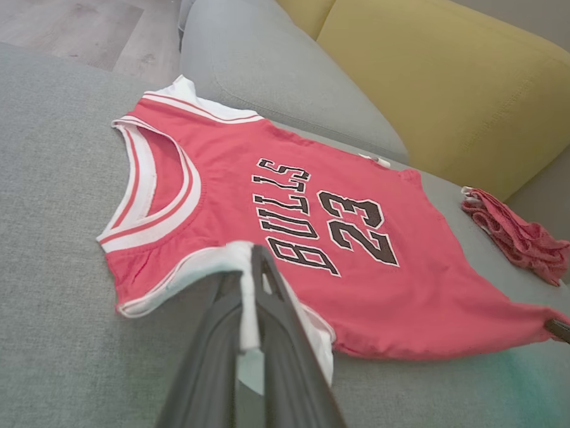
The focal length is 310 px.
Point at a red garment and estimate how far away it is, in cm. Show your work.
Location: (534, 252)
Edge pixels: (502, 251), (521, 218)
Size in the image = √((521 - 502)² + (251 - 218)²) = 38 px
True size ≈ 5.4 cm
Distance from the camera = focal length · true size / size in the image = 310 · 5.4 / 38 = 44.1 cm
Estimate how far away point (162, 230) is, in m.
0.23
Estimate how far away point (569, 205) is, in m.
0.75
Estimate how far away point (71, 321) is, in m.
0.18
